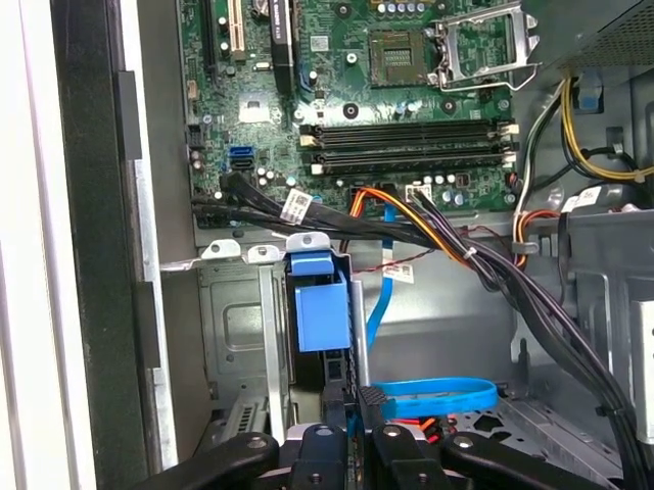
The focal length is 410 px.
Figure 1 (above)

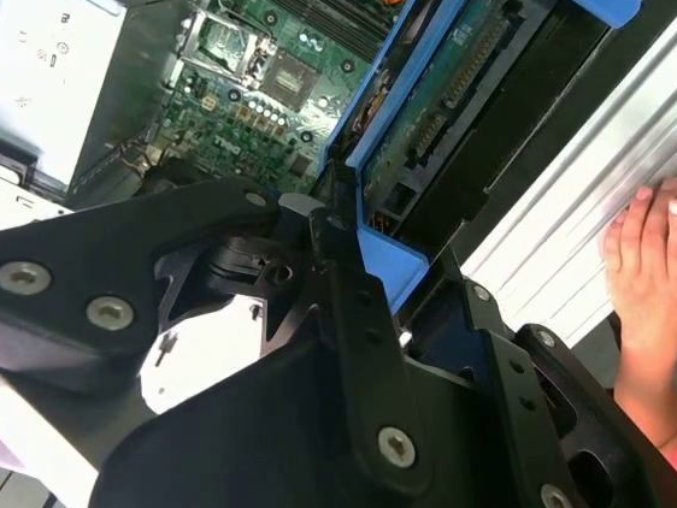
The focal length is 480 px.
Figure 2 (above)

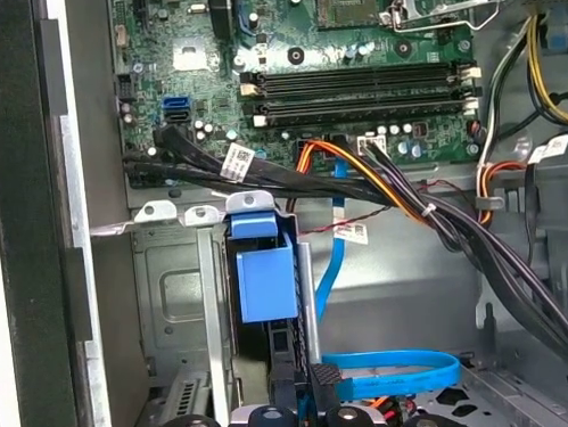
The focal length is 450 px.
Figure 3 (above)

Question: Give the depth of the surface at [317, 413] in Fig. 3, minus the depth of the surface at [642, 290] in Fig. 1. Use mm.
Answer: -79

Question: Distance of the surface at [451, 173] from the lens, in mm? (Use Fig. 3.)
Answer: 327

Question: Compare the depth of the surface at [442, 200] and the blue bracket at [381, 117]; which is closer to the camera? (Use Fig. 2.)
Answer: surface at [442, 200]

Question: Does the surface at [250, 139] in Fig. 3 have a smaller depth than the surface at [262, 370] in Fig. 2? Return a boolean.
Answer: False

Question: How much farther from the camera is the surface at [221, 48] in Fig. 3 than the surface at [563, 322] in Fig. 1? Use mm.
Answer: 77

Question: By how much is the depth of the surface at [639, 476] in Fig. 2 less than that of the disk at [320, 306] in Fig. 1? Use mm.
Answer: 76

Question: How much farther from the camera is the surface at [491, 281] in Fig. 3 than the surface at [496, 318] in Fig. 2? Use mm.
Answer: 113

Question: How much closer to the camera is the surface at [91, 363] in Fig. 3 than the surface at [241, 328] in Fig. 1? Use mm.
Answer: 162

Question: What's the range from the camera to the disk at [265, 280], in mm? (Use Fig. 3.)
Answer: 167

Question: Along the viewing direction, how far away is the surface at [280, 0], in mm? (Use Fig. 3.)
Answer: 305

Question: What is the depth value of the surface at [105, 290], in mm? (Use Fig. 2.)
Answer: 70

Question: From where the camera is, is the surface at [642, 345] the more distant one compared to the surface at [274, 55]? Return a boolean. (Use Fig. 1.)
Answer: False

